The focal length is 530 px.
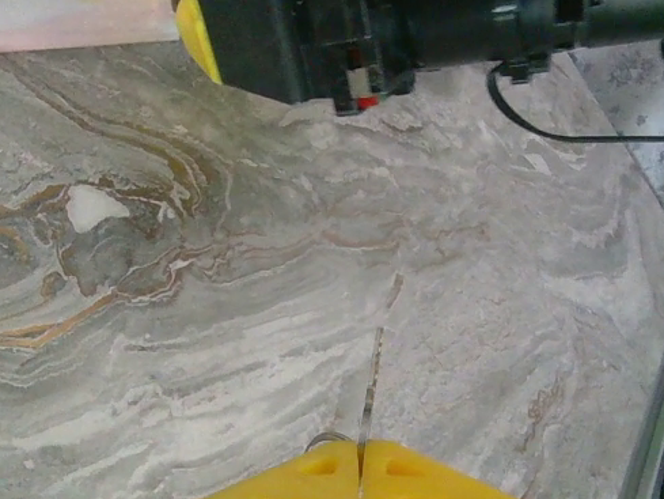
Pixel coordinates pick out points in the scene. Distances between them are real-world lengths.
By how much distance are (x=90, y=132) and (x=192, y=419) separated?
0.381ft

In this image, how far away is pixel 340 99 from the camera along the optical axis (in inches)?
7.05

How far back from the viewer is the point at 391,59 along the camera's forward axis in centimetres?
17.3

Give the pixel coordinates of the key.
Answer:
(372,378)

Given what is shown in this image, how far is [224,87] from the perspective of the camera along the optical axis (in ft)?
0.86

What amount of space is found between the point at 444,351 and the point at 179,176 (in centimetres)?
16.0

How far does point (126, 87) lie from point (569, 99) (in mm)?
472

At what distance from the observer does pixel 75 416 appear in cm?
16.7

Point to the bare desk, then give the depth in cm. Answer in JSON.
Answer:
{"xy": [155, 340], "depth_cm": 19.2}

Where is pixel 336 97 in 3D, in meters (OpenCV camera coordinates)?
(0.001, -0.050, 0.179)

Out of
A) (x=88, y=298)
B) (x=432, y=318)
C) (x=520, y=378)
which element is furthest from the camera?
(x=520, y=378)

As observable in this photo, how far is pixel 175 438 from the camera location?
0.18m

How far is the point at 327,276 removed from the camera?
0.25m

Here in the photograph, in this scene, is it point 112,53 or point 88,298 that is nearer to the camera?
point 88,298

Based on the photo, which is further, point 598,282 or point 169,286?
point 598,282

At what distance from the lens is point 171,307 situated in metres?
0.20

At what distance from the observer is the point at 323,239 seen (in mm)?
262

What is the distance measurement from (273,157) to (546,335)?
0.711 ft

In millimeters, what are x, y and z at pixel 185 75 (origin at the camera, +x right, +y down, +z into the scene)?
(-67, -80, 251)
